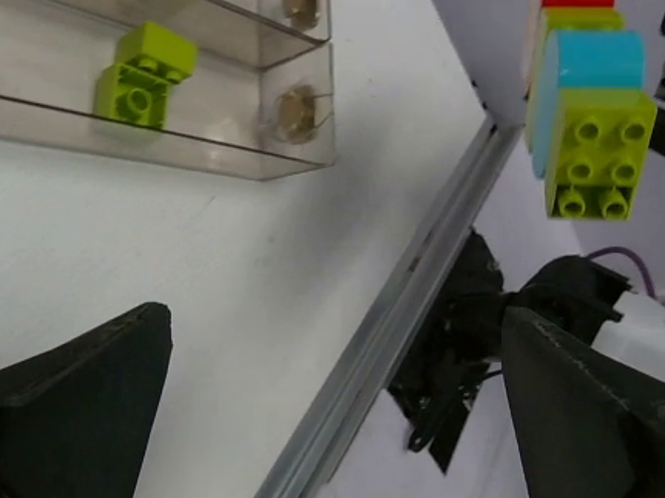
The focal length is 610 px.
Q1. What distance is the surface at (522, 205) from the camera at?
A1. Approximately 69.2 cm

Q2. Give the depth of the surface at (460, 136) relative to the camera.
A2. Approximately 61.2 cm

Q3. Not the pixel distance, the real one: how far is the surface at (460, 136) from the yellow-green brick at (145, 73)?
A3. Approximately 36.6 cm

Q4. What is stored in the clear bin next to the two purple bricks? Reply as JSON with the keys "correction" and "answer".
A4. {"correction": "The bricks in the clear bin are lime green, not purple.", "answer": "No other toy is plain to see beside them in that compartment."}

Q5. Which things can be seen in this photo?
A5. There are toy bricks, a clear divided container, a white table with a grey metallic edge, dark gripper fingers, and some black equipment with a purple cable.

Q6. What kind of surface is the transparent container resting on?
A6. A plain white tabletop

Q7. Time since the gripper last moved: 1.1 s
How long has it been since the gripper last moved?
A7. It has been 1.1 s since the gripper last moved.

